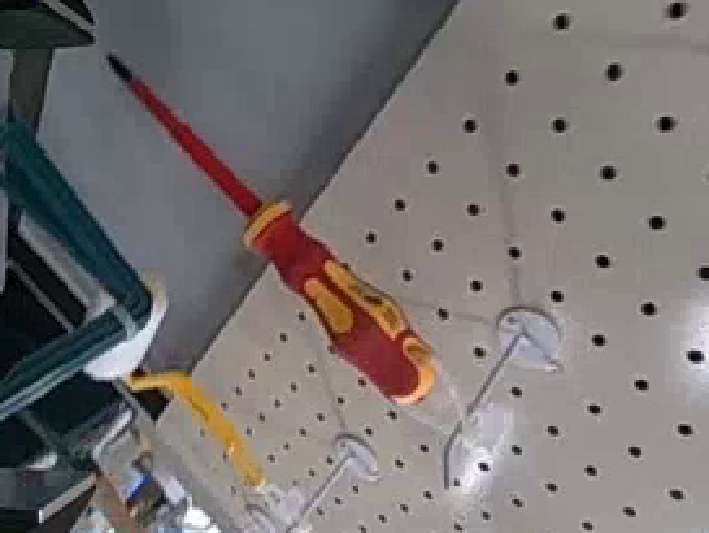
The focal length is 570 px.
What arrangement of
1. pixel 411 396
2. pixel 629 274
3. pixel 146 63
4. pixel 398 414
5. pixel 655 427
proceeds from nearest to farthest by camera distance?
pixel 411 396
pixel 629 274
pixel 655 427
pixel 398 414
pixel 146 63

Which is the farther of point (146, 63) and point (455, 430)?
point (146, 63)

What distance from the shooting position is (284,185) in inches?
14.67

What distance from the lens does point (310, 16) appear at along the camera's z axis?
30.9 cm

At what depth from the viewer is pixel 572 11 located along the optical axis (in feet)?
0.703

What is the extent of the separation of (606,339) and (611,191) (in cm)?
7.3

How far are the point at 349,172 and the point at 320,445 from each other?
0.218 metres

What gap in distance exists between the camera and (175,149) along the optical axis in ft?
1.373

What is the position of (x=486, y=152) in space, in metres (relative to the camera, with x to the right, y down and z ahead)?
(0.061, -0.053, 0.257)

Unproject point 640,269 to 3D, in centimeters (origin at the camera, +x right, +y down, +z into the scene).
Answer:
(12.4, 0.1, 24.0)

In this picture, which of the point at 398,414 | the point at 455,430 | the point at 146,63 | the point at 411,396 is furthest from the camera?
the point at 146,63

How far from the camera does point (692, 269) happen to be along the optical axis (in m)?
0.228

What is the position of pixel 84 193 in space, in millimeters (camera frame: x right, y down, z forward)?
(-243, -66, 513)

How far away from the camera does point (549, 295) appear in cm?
26.9

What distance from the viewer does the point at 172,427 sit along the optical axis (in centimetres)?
53.4

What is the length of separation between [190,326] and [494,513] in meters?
0.297

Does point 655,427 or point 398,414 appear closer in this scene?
point 655,427

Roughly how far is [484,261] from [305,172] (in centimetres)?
13.6

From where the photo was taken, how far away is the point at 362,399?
374 millimetres

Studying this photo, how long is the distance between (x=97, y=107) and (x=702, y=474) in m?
0.471

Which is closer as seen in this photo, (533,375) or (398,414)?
(533,375)

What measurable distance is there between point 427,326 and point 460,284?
0.037 meters

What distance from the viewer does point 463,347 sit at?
310 mm
